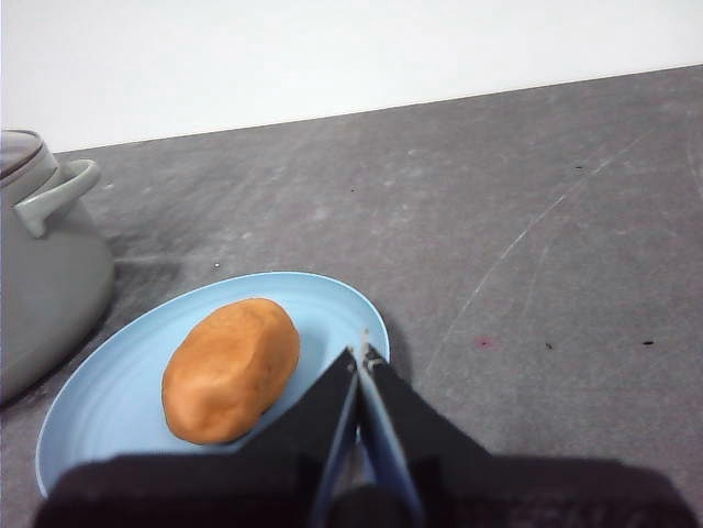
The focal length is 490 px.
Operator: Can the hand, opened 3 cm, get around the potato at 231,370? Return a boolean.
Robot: false
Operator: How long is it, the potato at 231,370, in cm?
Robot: 9 cm
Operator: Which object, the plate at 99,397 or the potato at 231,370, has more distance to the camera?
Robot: the plate
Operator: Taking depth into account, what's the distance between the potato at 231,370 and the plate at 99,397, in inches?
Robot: 5 in
